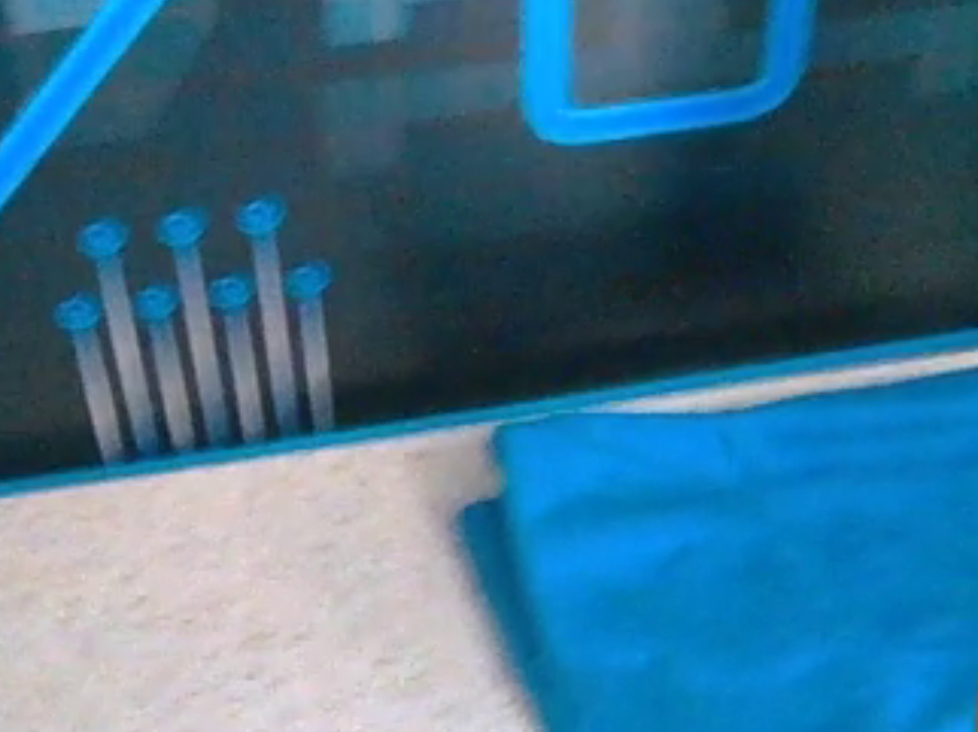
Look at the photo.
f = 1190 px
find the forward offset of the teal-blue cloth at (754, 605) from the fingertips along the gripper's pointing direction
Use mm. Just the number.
285

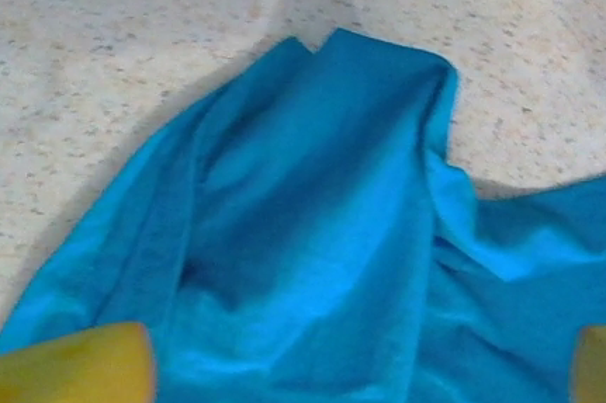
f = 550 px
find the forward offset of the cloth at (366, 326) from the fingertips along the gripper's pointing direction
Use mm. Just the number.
122

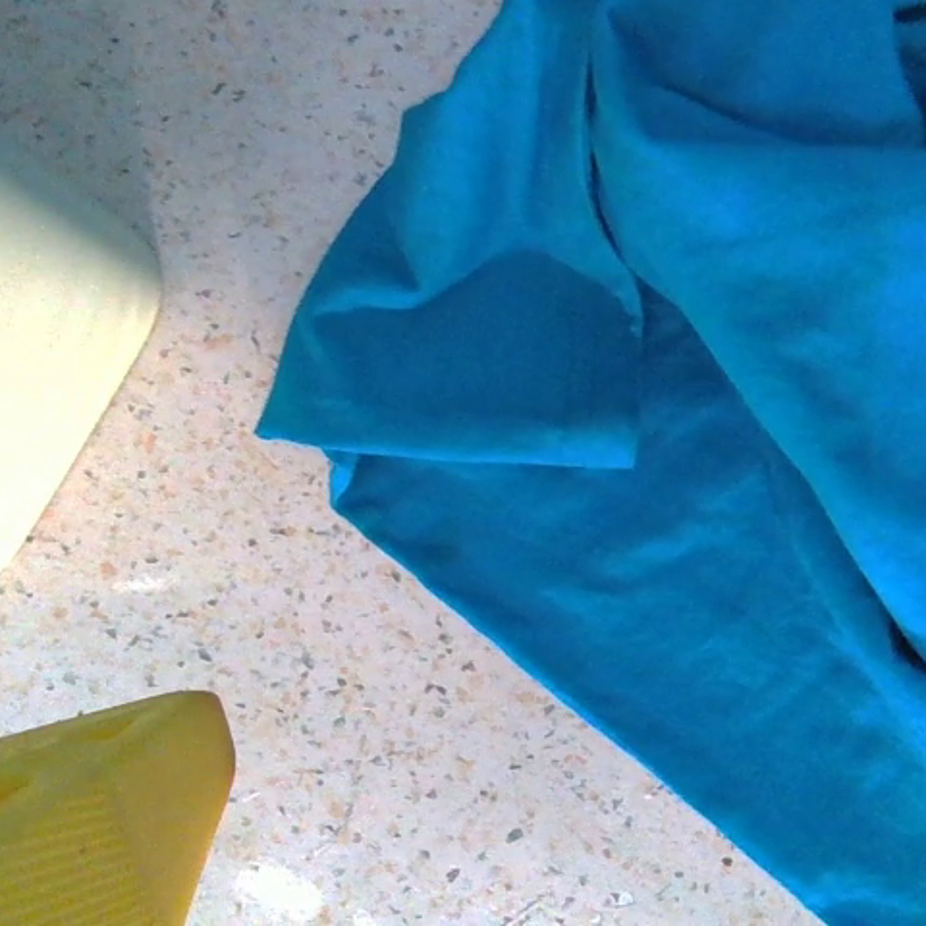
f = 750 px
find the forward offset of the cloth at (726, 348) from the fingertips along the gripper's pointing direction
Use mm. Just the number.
99

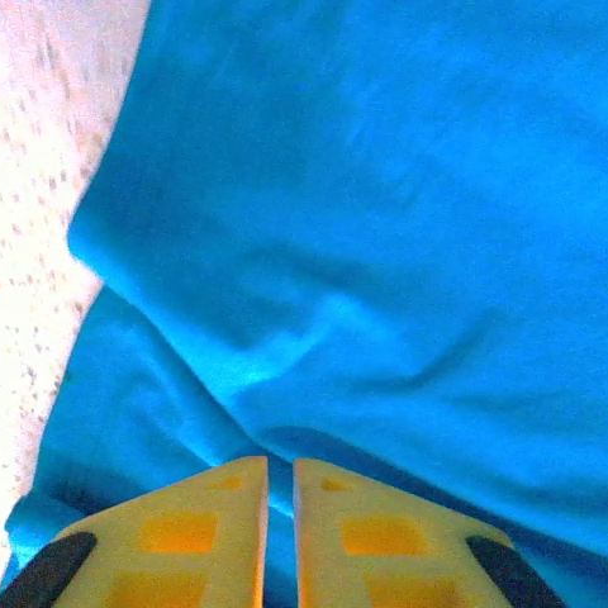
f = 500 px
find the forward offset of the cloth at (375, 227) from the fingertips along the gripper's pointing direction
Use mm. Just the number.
84

